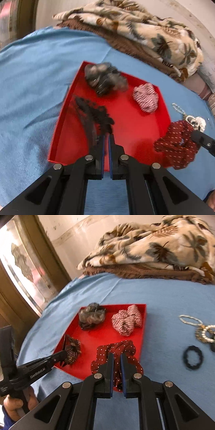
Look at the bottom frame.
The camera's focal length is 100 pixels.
which farther the leaf-patterned blanket @ (150, 251) or the red-and-white striped scrunchie @ (127, 322) = leaf-patterned blanket
distance camera to the red tray @ (99, 340) (mm) = 284
nearer to lens (the dark red dotted scrunchie @ (117, 350) / pixel (117, 320)) = dark red dotted scrunchie @ (117, 350)
